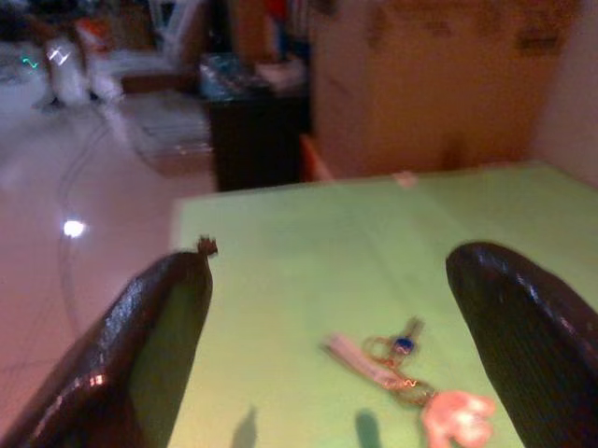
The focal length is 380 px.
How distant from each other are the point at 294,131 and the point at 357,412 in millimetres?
793

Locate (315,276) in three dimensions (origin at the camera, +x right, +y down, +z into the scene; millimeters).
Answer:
(13, 57, 412)

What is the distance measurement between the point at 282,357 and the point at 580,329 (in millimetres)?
283

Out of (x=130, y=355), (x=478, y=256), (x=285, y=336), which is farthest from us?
(x=285, y=336)

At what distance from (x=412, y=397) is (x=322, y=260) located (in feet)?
0.601

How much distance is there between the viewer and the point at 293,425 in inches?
10.73

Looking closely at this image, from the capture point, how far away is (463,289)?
0.308 ft

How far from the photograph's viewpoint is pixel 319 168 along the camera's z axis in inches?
34.25

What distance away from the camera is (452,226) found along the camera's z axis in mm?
496

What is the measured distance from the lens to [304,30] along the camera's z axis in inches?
41.74

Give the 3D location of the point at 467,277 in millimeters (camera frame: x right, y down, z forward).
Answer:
(40, 13, 92)

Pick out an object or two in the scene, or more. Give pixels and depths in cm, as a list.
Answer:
- pale pink tag (457, 411): 25.6 cm

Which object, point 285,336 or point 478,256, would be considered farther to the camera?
point 285,336

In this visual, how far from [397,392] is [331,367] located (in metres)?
0.055

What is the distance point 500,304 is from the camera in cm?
7.9

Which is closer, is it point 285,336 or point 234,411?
point 234,411

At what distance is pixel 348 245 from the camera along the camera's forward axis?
459mm

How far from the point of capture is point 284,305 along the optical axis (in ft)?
1.226
